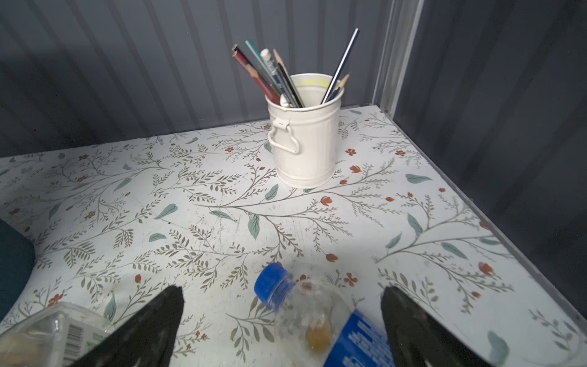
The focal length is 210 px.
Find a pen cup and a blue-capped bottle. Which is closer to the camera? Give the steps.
Pen cup: at (302, 135), depth ~ 23.4 cm
Blue-capped bottle: at (327, 335), depth ~ 17.4 cm
Depths: 17.4 < 23.4
Closer: blue-capped bottle
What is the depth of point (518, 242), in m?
0.248
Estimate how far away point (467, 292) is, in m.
0.185
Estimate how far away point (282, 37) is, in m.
0.381
